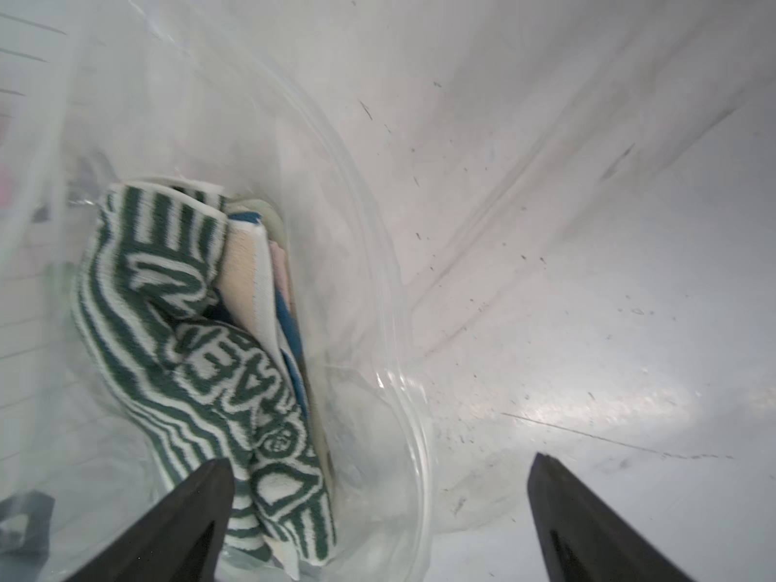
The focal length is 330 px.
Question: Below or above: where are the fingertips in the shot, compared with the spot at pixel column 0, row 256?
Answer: below

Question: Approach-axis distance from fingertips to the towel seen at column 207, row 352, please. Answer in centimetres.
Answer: 12.2

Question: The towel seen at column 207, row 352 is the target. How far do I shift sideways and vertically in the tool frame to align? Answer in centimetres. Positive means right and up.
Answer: -12.2, -4.9

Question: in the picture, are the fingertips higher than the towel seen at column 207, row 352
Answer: no

